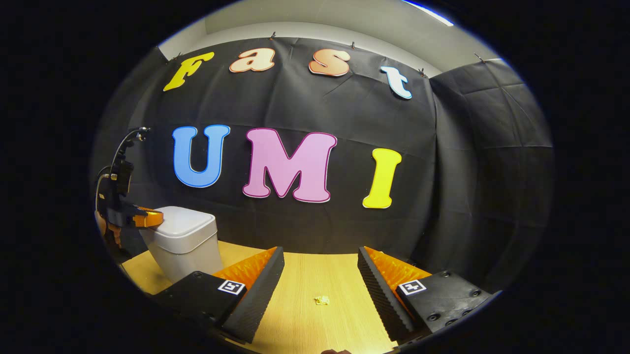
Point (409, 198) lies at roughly 75 cm from the camera.
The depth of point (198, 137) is 58 cm.
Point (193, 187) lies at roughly 60 cm from the camera.
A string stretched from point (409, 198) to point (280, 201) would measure 67 cm.
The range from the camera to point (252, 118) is 60 cm.
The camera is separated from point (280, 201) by 66 cm.
